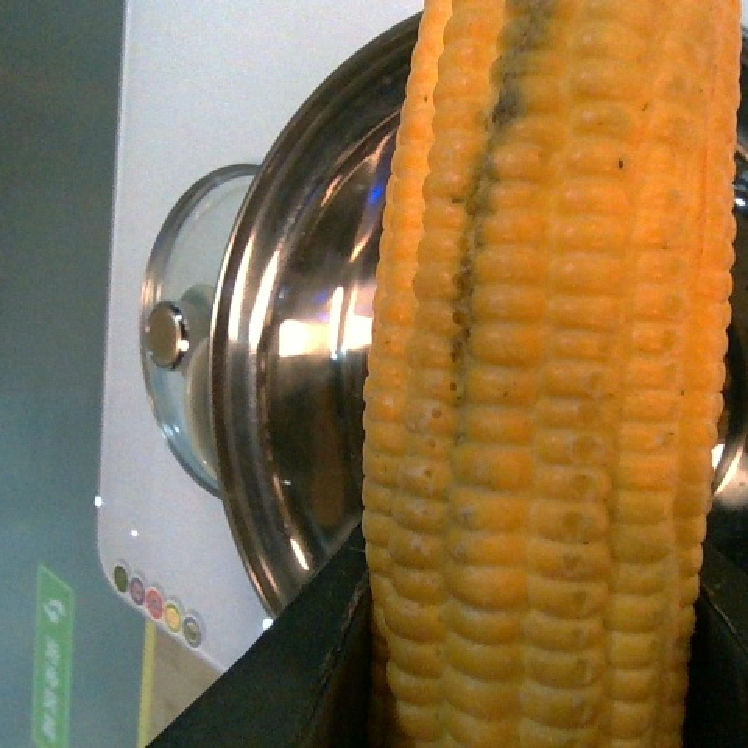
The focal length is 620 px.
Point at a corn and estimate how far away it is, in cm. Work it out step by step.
Pixel: (552, 312)
Opposite edges: (369, 363), (721, 380)
Size in pixels = √((721 - 369)² + (380 - 363)²) = 352 px
Actual size ≈ 4.2 cm
Distance from the camera = focal length · actual size / size in pixels = 620 · 4.2 / 352 = 7.4 cm
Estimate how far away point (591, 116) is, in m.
0.067
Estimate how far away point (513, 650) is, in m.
0.068
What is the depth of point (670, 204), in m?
0.068
